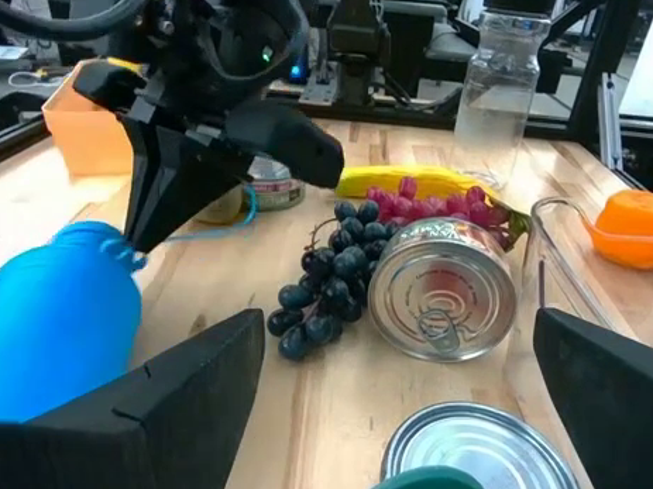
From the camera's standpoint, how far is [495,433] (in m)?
0.203

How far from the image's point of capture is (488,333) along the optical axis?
26.2 centimetres

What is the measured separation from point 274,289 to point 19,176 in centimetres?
31.8

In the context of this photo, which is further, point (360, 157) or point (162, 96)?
point (360, 157)

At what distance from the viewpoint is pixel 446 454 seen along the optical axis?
7.75 inches

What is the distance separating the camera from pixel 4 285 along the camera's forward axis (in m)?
0.214

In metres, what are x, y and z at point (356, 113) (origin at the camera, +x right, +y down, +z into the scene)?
(0.047, -0.200, 0.696)

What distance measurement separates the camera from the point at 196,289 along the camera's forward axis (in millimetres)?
332

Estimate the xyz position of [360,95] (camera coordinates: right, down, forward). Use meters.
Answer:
(0.053, -0.227, 0.692)

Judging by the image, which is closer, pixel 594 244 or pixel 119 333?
pixel 119 333

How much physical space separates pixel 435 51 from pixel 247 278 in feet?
2.866

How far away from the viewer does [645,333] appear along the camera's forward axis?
313 millimetres

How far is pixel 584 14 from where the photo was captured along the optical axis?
712 mm

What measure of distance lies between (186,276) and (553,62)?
0.921 meters

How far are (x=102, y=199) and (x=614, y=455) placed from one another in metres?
0.456

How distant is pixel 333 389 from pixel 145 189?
16.0 centimetres

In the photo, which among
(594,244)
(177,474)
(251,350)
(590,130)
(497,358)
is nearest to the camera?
(177,474)

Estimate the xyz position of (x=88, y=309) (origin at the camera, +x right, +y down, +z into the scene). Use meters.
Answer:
(-0.106, 0.029, 0.212)

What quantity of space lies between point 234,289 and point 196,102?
13.4cm

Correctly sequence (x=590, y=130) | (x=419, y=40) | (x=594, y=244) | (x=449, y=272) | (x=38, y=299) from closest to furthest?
1. (x=38, y=299)
2. (x=449, y=272)
3. (x=594, y=244)
4. (x=590, y=130)
5. (x=419, y=40)

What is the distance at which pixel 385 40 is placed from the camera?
652mm

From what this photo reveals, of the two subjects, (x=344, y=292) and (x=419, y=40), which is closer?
(x=344, y=292)

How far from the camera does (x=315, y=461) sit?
0.220 m
